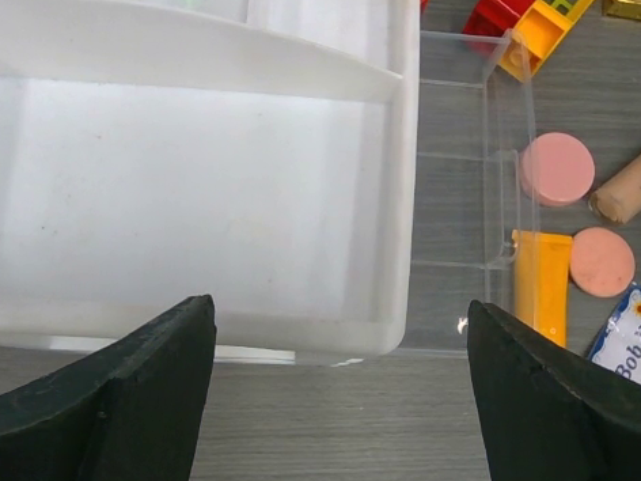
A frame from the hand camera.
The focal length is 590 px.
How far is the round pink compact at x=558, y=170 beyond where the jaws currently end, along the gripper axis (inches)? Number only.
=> 9.4
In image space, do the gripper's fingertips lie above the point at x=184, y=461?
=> yes
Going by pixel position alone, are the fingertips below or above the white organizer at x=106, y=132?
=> below
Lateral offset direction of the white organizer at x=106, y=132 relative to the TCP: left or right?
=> left
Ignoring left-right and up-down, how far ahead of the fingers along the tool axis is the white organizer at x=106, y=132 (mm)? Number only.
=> 88
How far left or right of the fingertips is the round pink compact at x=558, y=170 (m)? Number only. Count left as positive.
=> -0.159
